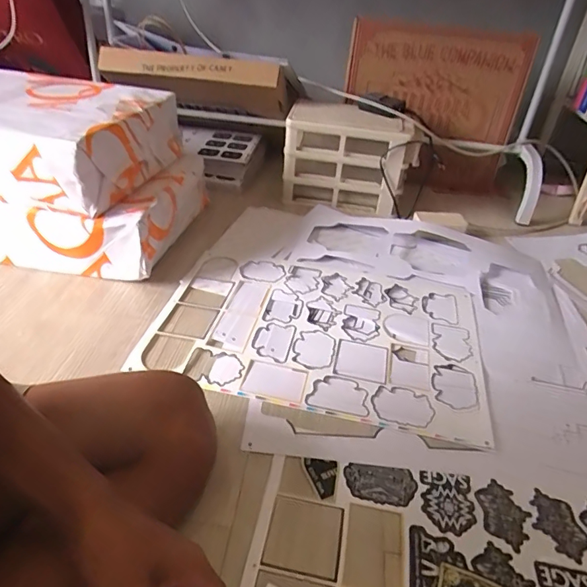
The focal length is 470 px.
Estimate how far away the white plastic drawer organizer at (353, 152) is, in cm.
104.3
